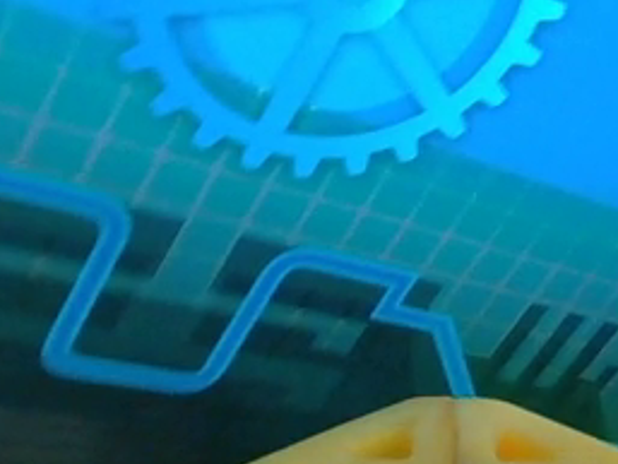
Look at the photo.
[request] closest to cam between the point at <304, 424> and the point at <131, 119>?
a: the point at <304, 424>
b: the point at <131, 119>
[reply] b
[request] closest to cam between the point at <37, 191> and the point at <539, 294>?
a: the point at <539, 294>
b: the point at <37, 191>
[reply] b
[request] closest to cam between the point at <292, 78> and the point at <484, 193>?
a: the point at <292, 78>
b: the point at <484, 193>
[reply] a
